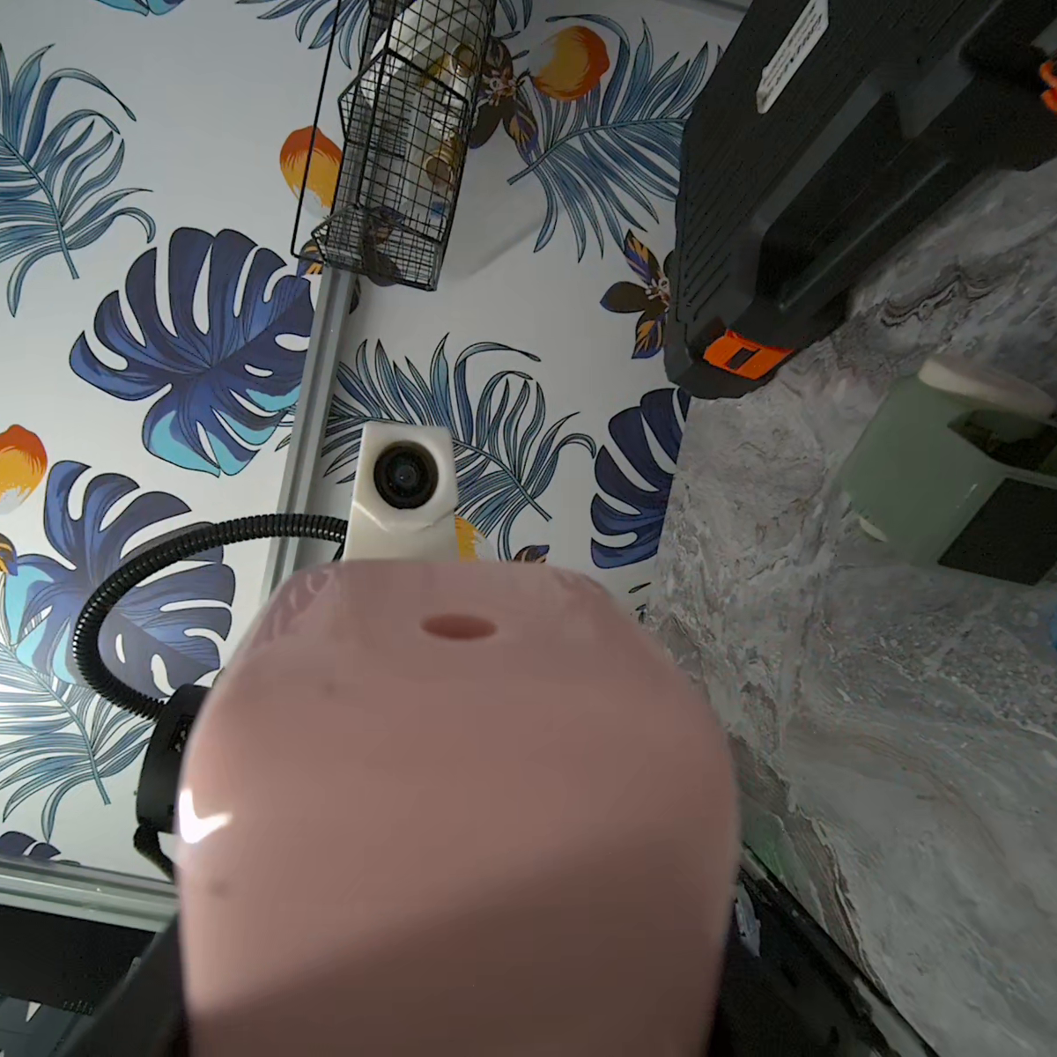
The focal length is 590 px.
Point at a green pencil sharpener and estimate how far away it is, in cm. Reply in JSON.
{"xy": [966, 490], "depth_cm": 23.2}
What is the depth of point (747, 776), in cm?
41.0
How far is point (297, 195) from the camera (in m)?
0.646
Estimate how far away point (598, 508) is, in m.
0.704
